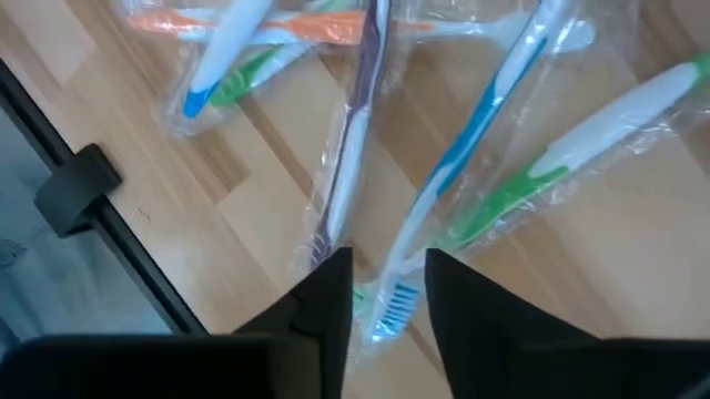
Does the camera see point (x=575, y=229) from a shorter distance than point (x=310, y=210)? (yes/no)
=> yes
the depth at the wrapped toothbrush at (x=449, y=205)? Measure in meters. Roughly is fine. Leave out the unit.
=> 0.15
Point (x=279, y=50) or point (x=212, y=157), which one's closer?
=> point (x=279, y=50)
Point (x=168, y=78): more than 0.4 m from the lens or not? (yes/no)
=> no
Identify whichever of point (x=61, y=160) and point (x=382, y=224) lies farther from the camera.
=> point (x=61, y=160)
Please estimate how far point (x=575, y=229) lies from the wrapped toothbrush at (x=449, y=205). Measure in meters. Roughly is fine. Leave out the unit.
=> 0.05
